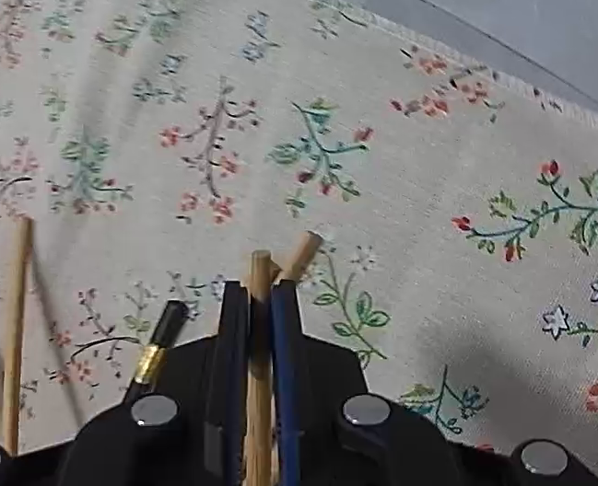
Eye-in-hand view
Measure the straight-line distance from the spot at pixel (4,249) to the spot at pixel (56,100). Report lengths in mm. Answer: Around 95 millimetres
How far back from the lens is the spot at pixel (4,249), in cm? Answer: Around 30.5 centimetres
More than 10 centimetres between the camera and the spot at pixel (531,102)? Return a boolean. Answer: True
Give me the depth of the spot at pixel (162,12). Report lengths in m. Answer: Around 0.247 metres
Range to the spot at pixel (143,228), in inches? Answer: Around 9.9 inches
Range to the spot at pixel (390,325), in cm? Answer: Around 19.5 centimetres
